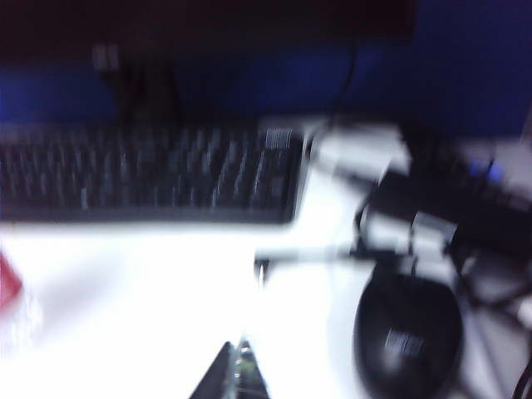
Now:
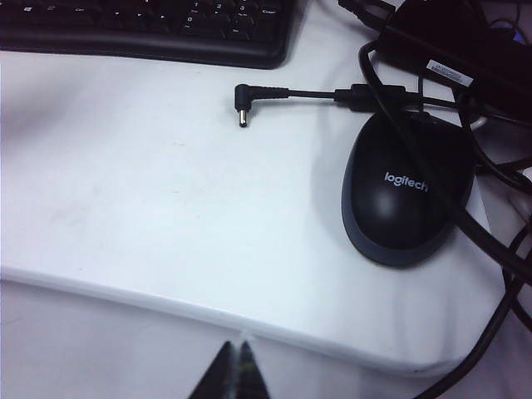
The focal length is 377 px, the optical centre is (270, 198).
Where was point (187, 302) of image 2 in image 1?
out of view
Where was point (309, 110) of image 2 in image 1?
[319, 262]
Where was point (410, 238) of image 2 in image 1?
[416, 396]
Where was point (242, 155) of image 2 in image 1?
[263, 312]
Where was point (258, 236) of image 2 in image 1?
[282, 394]
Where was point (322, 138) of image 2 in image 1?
[332, 290]
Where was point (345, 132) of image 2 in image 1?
[351, 283]
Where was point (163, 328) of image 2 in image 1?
out of view
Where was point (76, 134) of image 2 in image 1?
[122, 300]
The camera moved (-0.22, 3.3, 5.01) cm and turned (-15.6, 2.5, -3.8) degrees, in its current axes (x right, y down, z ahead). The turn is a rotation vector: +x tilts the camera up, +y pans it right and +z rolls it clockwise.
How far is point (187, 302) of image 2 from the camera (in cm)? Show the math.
Match in image 1: out of view, so can't triangulate
Depth ≈ 18.9 cm
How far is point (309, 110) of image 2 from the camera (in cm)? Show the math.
Match in image 1: (319, 262)
Lens distortion: small
Corrected for the turn = (319, 262) rotated by (15.6, -2.5, 3.8) degrees = (301, 161)
Disparity in y = 161 − 110 = 51 px
Pixels from centre = 161 − 198 = -37 px
Depth = (focal length × move down − pixels from centre × move ahead) / disparity = (377 × 3.3 − (-37) × 5.01) / 51 = (1244.1 − (-185.37)) / 51 = 1429.47 / 51 = 28.0 cm
